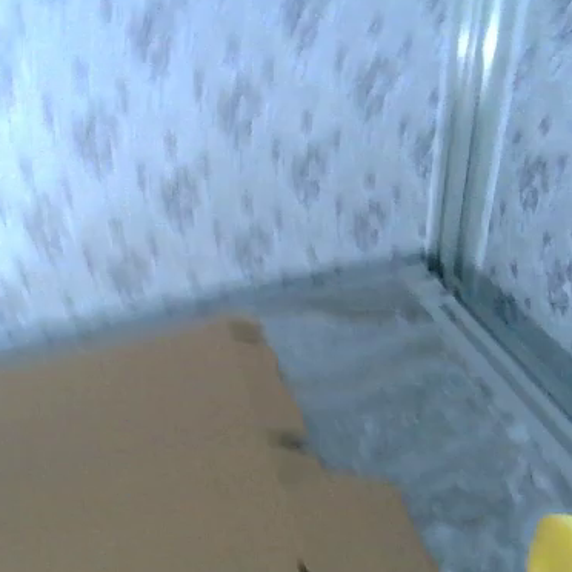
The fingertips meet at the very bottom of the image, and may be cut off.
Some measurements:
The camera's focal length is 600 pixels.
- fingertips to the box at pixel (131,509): 32 centimetres.
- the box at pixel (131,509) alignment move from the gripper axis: Left 7 centimetres / down 20 centimetres.
